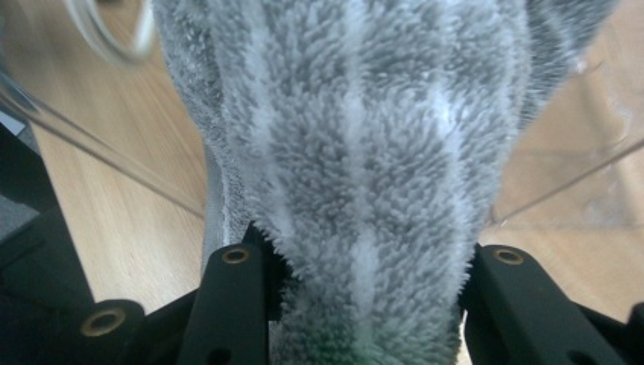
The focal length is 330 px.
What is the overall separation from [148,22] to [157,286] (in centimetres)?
20.5

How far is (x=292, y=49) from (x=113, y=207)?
197 millimetres

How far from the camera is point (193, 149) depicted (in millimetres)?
218

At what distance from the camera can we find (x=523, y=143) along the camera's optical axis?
0.205 metres

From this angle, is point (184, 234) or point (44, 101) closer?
point (184, 234)

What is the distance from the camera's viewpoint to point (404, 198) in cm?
6.7

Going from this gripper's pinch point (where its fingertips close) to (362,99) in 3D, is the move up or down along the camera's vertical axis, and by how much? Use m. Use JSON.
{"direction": "up", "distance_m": 0.022}

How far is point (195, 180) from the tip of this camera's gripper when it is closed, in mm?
133

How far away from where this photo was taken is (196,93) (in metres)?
0.084

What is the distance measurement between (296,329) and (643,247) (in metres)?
0.208

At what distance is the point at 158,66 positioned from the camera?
0.801ft

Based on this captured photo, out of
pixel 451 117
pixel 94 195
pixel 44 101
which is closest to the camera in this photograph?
pixel 451 117

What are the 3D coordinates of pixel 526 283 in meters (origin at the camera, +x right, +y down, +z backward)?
(0.039, 0.019, -0.063)

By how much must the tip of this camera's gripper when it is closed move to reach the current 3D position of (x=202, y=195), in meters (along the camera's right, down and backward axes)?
(-0.083, 0.002, -0.094)

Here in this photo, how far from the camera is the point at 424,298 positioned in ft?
0.228

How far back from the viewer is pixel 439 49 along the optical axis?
6.2 centimetres

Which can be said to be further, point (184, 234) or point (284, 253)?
point (184, 234)

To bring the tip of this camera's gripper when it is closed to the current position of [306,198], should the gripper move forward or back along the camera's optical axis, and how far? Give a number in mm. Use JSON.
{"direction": "back", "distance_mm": 41}

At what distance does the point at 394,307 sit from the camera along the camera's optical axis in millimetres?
69

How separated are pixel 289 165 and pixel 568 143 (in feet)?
0.684

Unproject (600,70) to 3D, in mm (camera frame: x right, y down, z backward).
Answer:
(186, -74, -218)

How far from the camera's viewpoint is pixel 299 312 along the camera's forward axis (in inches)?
2.98

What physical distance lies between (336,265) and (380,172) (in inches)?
0.87

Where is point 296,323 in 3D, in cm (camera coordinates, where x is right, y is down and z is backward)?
(-0.6, 3.3, -7.6)

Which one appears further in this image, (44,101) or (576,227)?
(44,101)

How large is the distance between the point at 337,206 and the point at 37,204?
509 millimetres

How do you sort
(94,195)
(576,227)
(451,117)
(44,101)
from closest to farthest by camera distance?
(451,117), (576,227), (94,195), (44,101)
